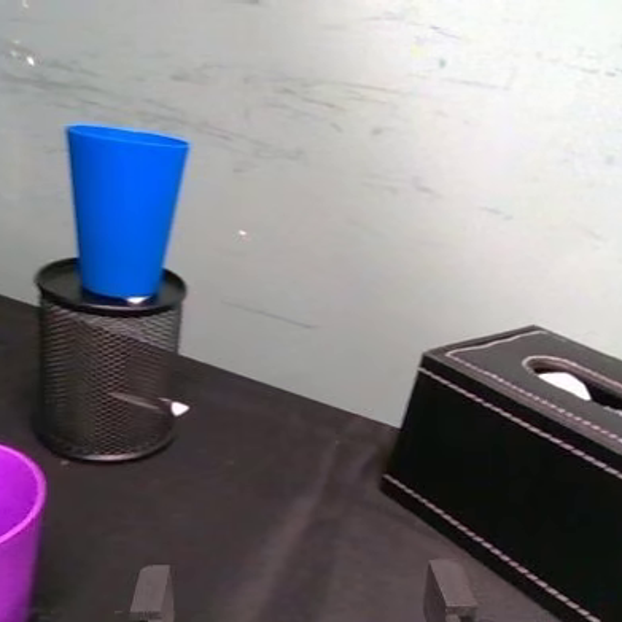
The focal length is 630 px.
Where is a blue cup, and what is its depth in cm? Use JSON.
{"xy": [124, 171], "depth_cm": 30.3}
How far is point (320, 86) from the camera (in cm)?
65.1
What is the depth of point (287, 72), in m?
0.660
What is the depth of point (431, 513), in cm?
36.1
